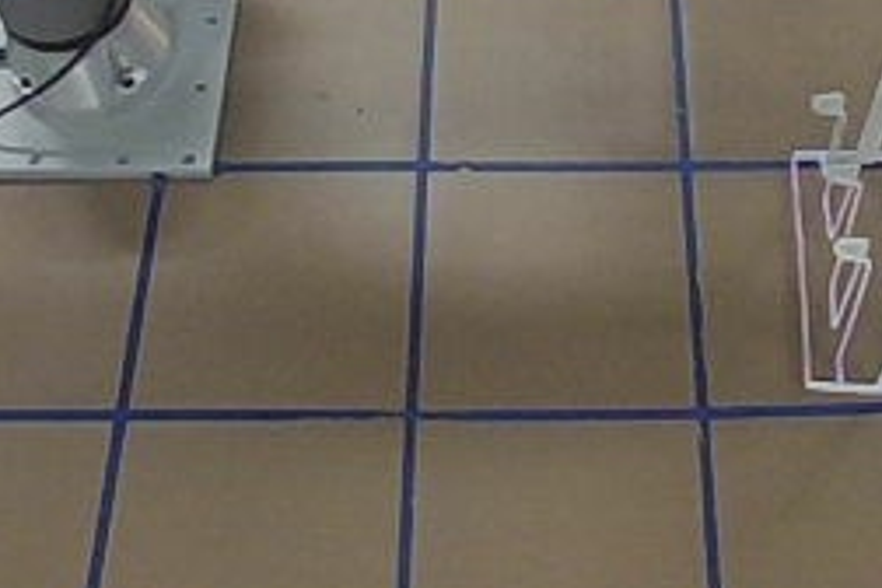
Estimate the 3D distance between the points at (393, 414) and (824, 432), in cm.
35.2
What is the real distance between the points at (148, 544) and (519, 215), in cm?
41.3
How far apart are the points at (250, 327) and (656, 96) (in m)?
0.429
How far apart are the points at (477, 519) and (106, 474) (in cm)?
30.1
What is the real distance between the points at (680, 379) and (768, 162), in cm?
23.2
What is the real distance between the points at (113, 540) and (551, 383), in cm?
36.8
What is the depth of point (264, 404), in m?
1.067
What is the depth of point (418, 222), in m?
1.152
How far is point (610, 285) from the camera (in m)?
1.120
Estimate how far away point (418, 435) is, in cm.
105.3
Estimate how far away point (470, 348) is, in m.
1.091
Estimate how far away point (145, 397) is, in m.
1.074
